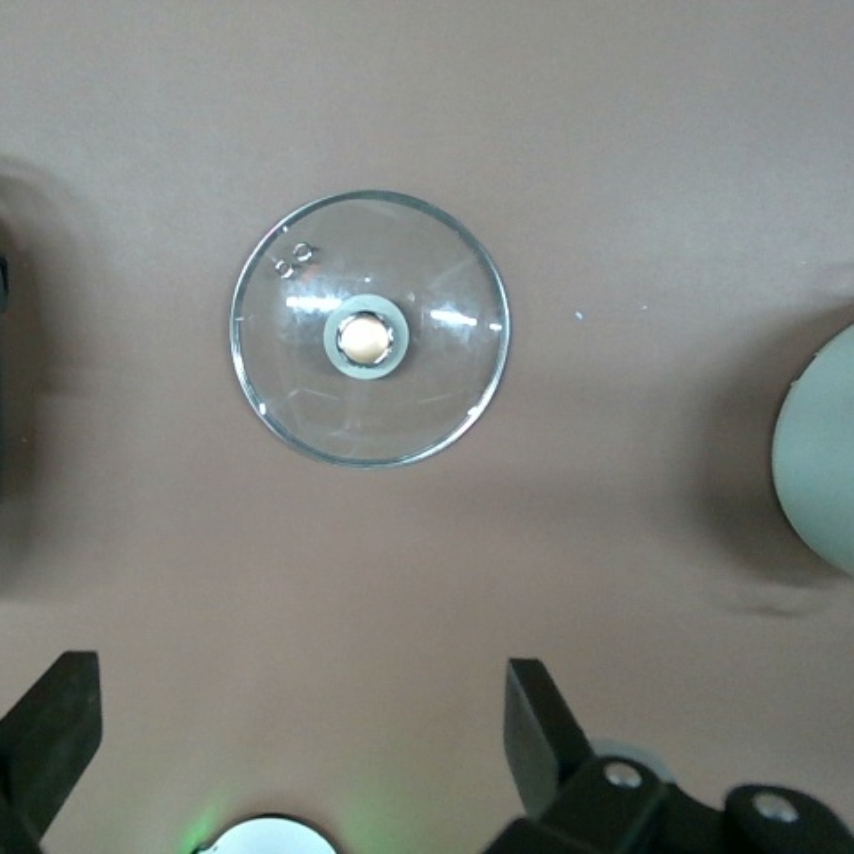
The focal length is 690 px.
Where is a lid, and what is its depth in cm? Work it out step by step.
Location: (370, 330)
Edges: (370, 191), (370, 467)
Size in the image = 467 - 191 = 276 px
Physical size ≈ 23.8 cm
Depth = focal length × physical size / size in the image = 690 × 23.8 / 276 = 59.5 cm
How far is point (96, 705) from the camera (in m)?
0.156
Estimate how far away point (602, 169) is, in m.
0.567
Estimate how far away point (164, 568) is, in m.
0.658
